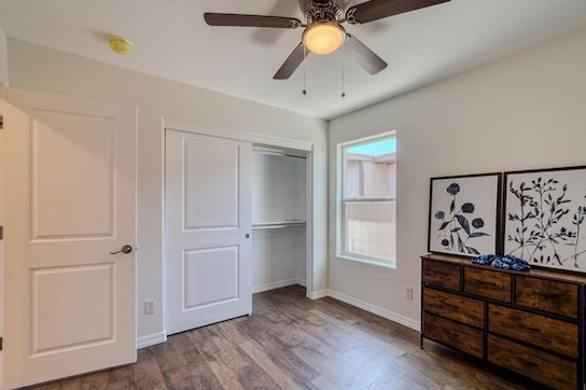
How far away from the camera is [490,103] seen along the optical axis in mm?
2402

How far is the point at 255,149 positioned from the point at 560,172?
2.89m

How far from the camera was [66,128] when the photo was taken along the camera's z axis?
2.15 metres

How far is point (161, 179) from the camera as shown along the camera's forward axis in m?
2.67

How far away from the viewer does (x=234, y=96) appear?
10.2 feet

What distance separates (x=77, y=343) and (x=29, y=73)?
203cm

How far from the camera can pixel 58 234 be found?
2.11m

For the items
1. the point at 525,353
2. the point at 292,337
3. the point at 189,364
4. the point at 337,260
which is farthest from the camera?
the point at 337,260

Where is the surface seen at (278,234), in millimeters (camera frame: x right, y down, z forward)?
(-218, 597, 4332)

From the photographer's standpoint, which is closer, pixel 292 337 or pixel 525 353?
pixel 525 353

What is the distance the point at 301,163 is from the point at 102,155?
9.06 ft

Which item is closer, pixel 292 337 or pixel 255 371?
pixel 255 371

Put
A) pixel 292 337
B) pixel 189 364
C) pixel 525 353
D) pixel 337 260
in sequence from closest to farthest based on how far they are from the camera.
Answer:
1. pixel 525 353
2. pixel 189 364
3. pixel 292 337
4. pixel 337 260

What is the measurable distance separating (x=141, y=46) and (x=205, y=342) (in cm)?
252

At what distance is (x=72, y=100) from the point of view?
7.12ft

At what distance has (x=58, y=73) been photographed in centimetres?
229

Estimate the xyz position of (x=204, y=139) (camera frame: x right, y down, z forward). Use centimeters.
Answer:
(-90, -56, 297)

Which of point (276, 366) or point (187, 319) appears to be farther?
point (187, 319)

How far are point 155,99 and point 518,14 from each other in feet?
9.20

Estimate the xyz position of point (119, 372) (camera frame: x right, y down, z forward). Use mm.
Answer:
(-1323, 1351, 2180)

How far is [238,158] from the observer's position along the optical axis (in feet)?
10.4

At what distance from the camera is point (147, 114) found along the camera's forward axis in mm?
2630

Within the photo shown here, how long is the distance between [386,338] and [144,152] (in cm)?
278
